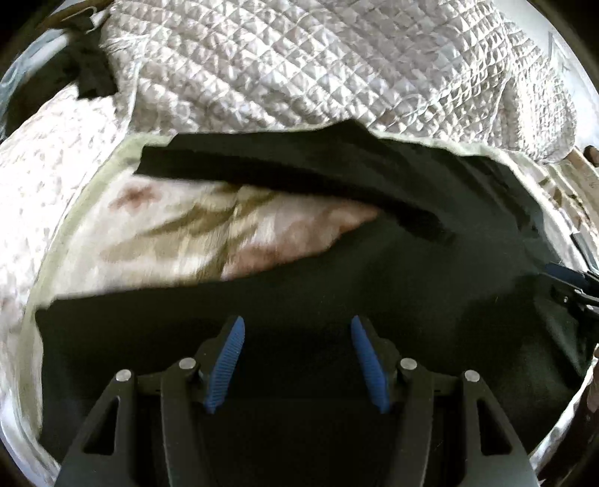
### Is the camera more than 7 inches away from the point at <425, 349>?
Nope

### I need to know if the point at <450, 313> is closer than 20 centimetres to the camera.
Yep

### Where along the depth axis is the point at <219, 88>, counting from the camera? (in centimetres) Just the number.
28.9

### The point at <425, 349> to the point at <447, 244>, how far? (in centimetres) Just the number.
8.9

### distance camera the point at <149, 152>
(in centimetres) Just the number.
23.2

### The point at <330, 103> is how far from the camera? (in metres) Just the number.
0.329

